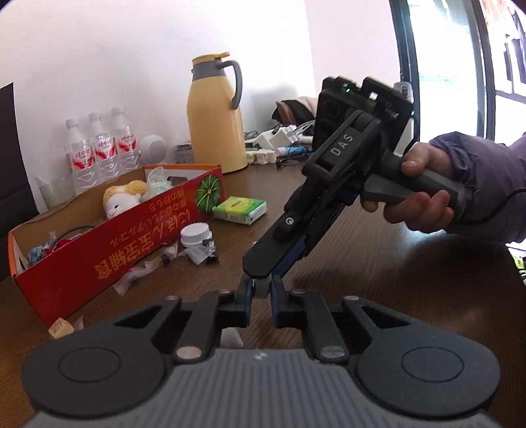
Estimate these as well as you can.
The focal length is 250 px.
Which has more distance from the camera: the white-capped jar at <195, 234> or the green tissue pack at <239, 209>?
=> green tissue pack
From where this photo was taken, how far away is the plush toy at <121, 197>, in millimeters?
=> 366
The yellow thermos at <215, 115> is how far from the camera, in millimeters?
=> 544
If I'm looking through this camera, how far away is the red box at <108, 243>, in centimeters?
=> 22.8
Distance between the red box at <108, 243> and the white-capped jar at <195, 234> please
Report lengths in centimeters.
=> 10.7
